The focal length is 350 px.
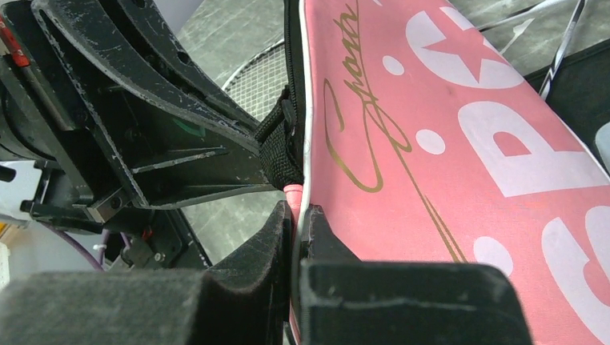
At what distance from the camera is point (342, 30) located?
20.5 centimetres

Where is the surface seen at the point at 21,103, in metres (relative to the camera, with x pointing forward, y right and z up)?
(0.146, -0.117, 0.028)

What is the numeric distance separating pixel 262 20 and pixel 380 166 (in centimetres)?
43.8

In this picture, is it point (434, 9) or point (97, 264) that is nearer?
point (434, 9)

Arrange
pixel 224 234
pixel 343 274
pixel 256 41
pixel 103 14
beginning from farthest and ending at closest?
pixel 256 41, pixel 224 234, pixel 103 14, pixel 343 274

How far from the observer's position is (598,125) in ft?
0.88

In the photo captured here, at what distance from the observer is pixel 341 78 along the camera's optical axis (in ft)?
0.60

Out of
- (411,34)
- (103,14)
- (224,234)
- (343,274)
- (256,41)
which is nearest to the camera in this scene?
(343,274)

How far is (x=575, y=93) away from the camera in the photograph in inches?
11.14

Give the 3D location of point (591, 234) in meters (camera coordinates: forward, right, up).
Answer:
(0.197, 0.169, -0.036)

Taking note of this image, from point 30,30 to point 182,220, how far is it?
0.37 metres

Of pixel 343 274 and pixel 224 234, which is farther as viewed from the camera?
pixel 224 234

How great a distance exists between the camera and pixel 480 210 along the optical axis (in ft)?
0.60

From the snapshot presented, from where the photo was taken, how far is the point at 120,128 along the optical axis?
6.26 inches

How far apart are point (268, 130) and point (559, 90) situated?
277 millimetres

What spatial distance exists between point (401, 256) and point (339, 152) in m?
0.05

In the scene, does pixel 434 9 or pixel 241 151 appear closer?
pixel 241 151

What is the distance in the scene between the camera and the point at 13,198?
1.192 ft

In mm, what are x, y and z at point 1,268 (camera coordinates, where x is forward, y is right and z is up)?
(640, -546, -173)

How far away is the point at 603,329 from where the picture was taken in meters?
0.17

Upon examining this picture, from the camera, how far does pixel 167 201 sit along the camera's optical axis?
6.99 inches

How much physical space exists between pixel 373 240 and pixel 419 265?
0.12m

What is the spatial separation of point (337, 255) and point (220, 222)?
0.38 metres
